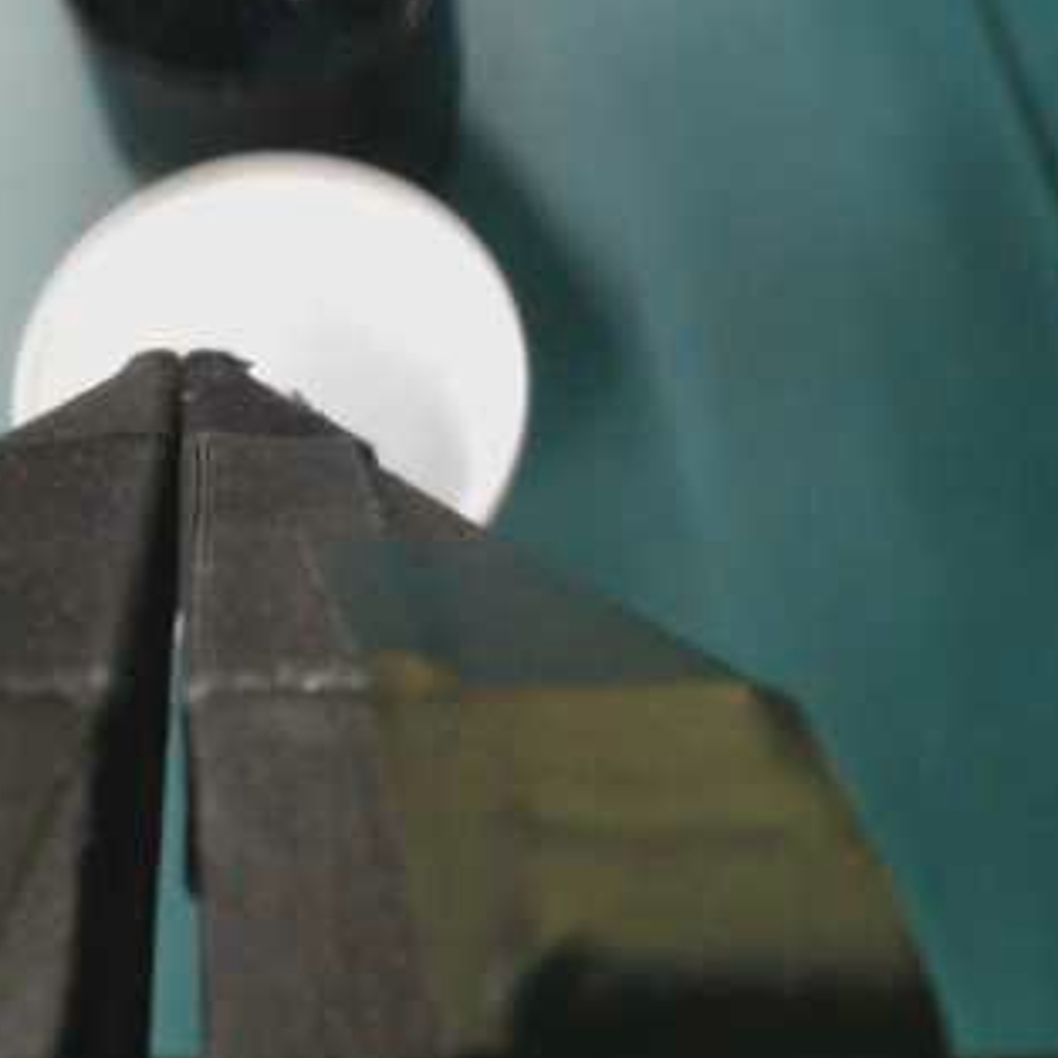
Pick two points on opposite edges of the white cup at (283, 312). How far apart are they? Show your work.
True size ≈ 7.6 cm
Opposite edges: (61, 264), (524, 364)
Size in the image = √((524 - 61)² + (364 - 264)²) = 474 px
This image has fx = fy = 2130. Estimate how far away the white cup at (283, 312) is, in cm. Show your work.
Distance from the camera = focal length · true size / size in the image = 2130 · 7.6 / 474 = 34.2 cm
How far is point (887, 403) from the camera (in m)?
0.38
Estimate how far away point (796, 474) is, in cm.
37.9
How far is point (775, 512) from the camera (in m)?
0.38
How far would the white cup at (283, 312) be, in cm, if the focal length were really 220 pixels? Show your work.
Distance from the camera = focal length · true size / size in the image = 220 · 7.6 / 474 = 3.5 cm
